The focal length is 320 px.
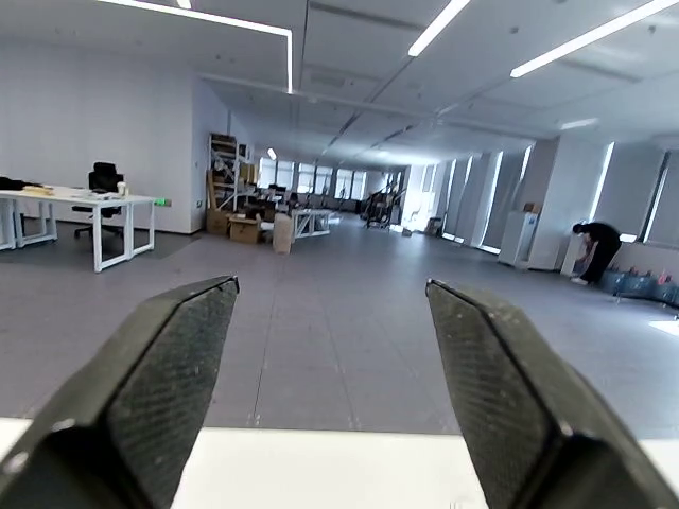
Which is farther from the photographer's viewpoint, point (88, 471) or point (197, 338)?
point (197, 338)

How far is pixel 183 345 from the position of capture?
70 mm

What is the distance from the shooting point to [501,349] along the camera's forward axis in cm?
6.3

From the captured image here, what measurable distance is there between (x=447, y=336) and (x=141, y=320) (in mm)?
72

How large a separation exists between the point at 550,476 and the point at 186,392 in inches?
2.90

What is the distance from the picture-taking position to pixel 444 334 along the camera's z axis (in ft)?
0.288

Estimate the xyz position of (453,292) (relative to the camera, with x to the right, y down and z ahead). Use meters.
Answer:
(0.029, 0.005, 0.082)

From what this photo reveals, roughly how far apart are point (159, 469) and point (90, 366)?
2.3 centimetres

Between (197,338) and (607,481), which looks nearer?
(607,481)

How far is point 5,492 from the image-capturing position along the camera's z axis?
0.043 m

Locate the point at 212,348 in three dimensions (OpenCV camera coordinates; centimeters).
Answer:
(-3.3, 2.1, 8.5)

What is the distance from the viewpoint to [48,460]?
0.048 meters

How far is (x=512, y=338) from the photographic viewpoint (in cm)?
6.3

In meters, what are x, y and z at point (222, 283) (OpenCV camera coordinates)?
(-0.033, 0.004, 0.092)

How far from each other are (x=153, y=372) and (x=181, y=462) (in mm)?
23

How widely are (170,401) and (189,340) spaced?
0.013m

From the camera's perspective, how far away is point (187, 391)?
7.1cm

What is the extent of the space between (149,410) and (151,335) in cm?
1.4

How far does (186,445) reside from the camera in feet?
0.233

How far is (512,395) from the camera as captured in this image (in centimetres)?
6.2
